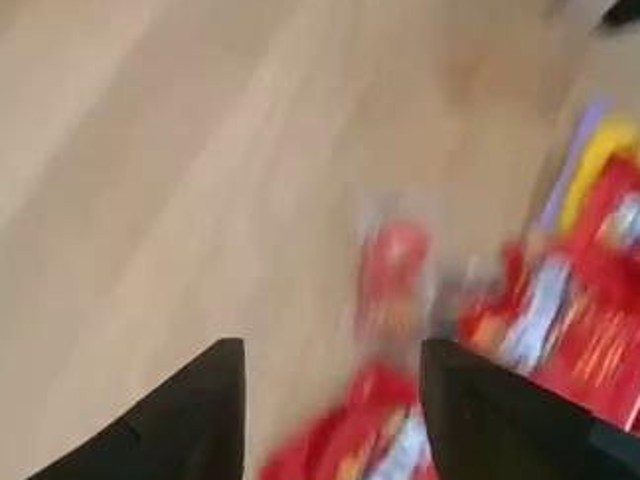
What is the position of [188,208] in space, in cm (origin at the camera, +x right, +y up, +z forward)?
(-5.2, 1.2, 25.1)

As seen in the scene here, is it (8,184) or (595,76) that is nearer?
(8,184)

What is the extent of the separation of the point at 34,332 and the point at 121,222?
0.052 metres

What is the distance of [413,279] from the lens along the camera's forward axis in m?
0.271

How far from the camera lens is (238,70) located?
282 millimetres

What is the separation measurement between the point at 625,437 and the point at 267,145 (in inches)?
8.58

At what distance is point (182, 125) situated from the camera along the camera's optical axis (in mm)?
263

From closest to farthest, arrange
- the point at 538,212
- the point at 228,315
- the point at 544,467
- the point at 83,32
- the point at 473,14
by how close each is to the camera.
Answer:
1. the point at 544,467
2. the point at 228,315
3. the point at 83,32
4. the point at 538,212
5. the point at 473,14

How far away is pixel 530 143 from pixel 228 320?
17.9 cm

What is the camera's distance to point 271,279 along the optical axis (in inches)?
9.92

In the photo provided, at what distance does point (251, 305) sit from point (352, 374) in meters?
0.047

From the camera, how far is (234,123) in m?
0.272

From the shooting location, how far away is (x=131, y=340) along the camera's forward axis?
0.739ft

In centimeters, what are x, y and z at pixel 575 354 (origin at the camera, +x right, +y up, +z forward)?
(9.5, -4.3, 24.4)

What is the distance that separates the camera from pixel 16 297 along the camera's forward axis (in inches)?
8.55

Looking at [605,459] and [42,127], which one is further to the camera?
[42,127]

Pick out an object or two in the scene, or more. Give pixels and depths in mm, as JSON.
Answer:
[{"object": "red packet", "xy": [372, 473], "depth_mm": 211}]

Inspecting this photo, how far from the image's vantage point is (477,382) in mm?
88
